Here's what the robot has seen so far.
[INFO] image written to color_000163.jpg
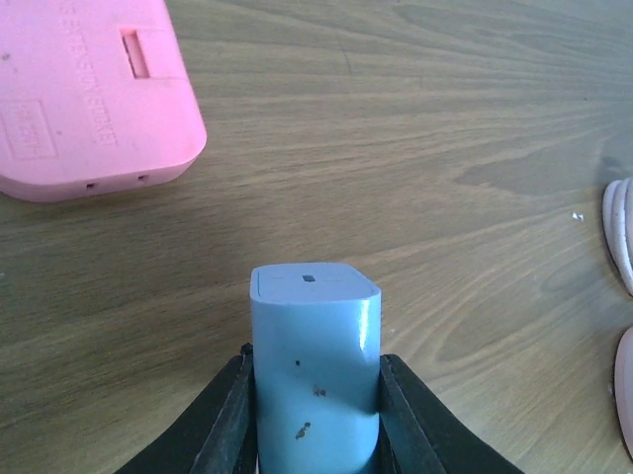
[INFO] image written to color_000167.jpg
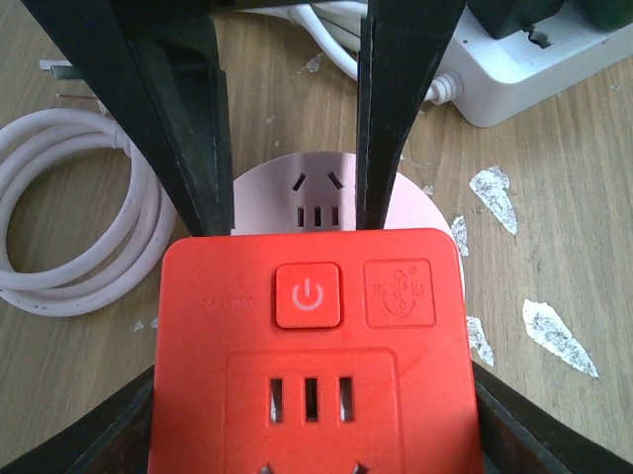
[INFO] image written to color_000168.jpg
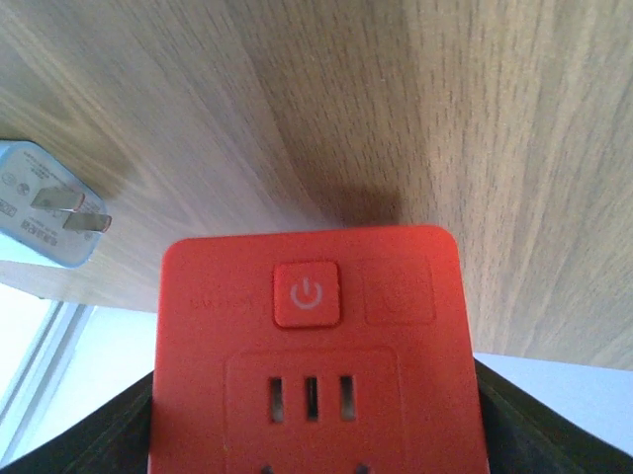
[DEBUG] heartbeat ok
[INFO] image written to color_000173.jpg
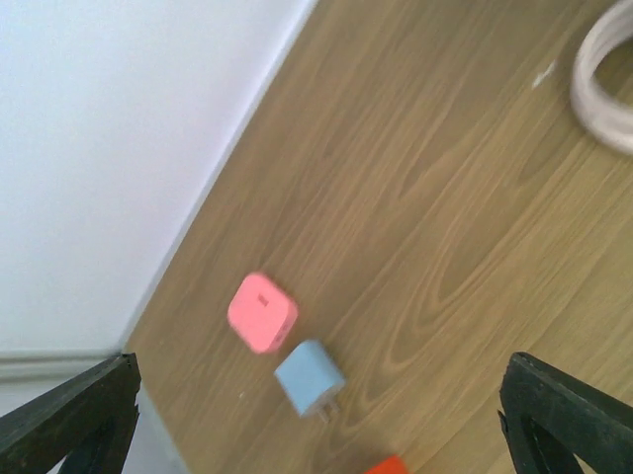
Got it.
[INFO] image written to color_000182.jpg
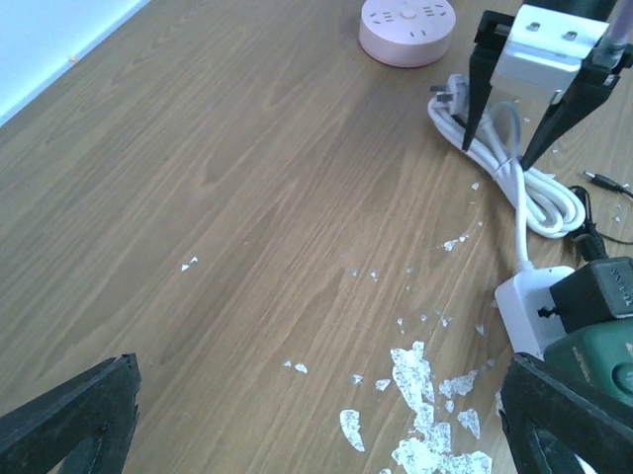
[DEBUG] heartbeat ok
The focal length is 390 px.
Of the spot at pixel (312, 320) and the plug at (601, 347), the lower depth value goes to the plug at (601, 347).
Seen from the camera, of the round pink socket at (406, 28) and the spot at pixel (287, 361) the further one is the round pink socket at (406, 28).
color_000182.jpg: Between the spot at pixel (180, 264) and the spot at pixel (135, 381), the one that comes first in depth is the spot at pixel (135, 381).
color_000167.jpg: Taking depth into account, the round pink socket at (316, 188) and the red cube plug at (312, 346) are 0.091 meters apart.
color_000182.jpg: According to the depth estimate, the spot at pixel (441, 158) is 0.360 meters from the camera.
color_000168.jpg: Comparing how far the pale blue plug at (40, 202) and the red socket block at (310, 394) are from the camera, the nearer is the red socket block.
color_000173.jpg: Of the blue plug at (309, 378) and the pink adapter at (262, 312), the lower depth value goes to the blue plug.
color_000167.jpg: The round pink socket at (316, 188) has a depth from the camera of 0.153 meters.
